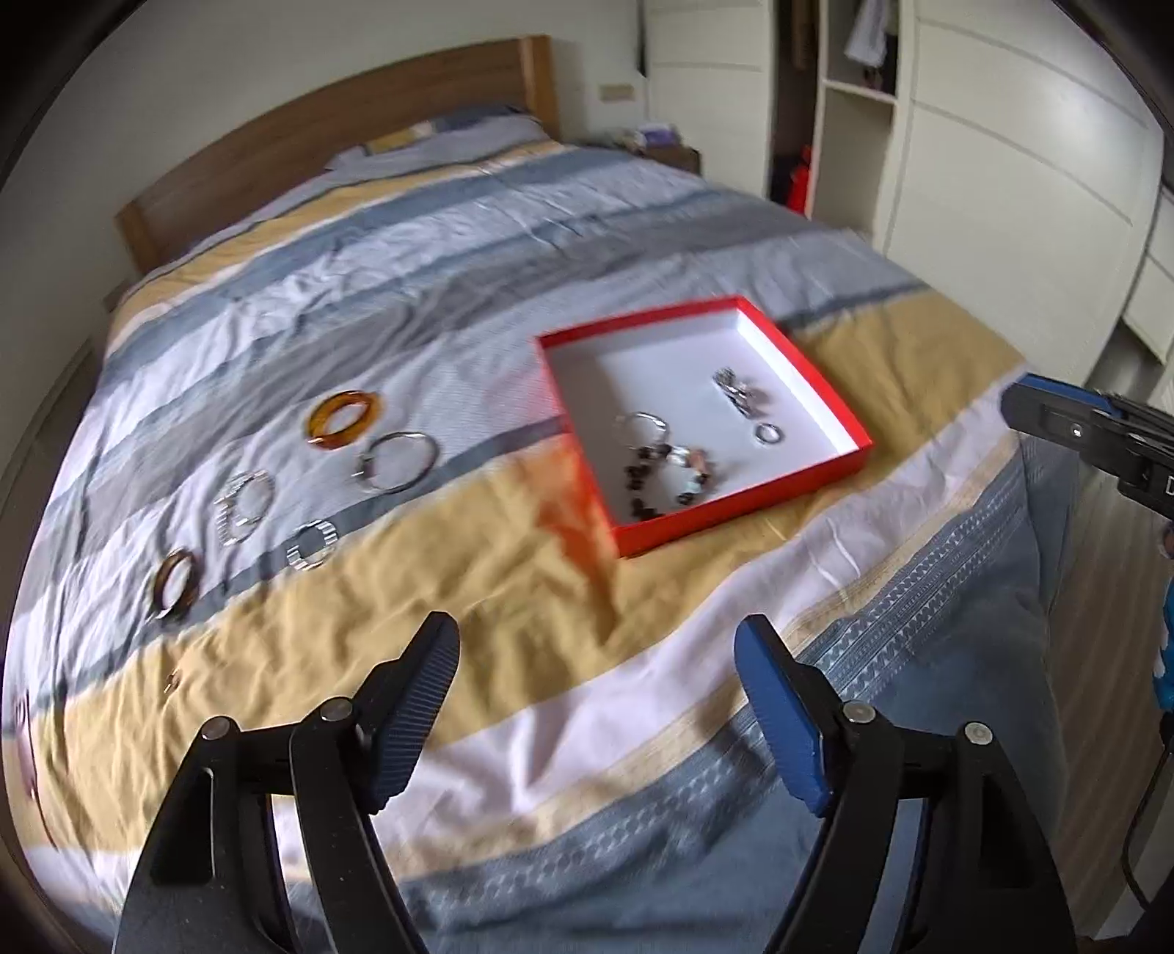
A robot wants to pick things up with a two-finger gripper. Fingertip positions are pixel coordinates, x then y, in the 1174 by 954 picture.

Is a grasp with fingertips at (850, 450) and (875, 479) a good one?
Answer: No

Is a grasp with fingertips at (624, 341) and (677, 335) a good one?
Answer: No

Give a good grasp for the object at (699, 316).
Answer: [[748, 476], [778, 534]]

